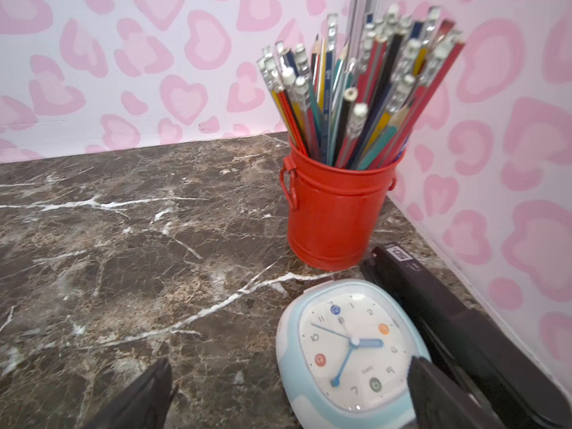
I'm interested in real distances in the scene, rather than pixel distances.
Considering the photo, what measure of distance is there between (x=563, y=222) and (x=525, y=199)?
0.106ft

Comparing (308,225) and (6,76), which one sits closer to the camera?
(308,225)

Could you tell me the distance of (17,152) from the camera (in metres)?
0.390

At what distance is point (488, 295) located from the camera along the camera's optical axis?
282 millimetres

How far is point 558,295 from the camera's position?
0.719ft

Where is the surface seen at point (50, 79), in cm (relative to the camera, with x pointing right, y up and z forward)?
(-33.4, 17.9, 35.2)

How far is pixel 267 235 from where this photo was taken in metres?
0.281

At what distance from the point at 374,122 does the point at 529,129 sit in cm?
18.8

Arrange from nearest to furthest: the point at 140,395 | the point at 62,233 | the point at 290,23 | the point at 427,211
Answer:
the point at 140,395
the point at 62,233
the point at 427,211
the point at 290,23

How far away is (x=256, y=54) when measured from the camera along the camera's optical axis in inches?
15.78

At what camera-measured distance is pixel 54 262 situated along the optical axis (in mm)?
249

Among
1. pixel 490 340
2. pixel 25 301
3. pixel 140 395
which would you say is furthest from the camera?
pixel 25 301

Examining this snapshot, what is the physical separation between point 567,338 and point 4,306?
50.4 cm

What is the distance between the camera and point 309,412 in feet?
0.474

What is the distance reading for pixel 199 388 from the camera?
17.7 cm

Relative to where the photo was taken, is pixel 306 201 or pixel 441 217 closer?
pixel 306 201

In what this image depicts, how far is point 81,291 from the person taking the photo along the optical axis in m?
0.227

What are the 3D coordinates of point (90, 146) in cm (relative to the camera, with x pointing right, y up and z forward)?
(-32.4, 10.5, 40.9)

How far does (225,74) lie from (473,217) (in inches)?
16.06

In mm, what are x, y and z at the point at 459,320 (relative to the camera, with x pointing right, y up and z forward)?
(115, -66, 159)

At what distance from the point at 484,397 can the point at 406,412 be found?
51mm

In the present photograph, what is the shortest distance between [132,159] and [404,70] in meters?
0.394

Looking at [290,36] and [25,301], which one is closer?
[25,301]
